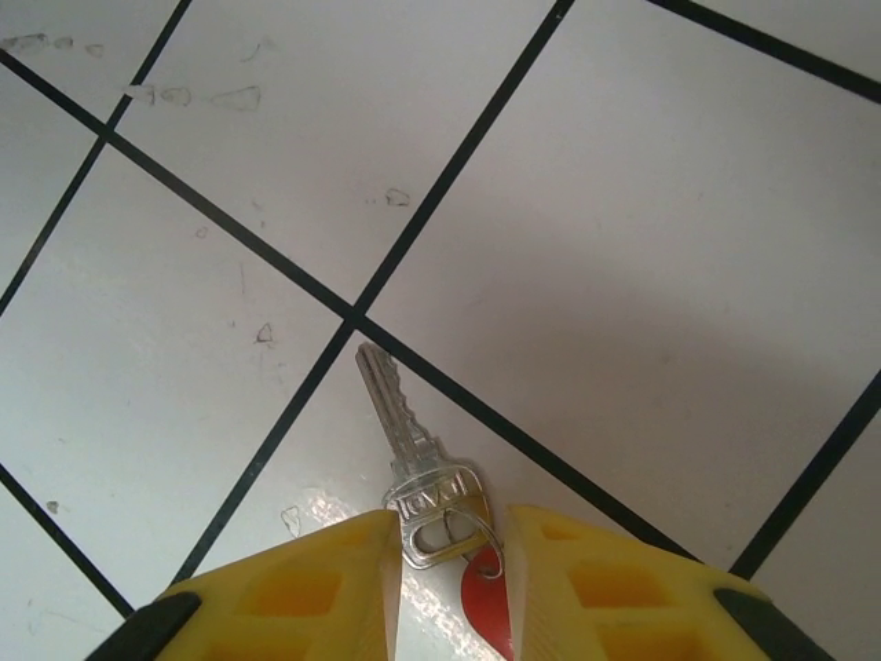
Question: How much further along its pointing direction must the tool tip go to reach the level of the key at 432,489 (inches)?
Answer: 1.1

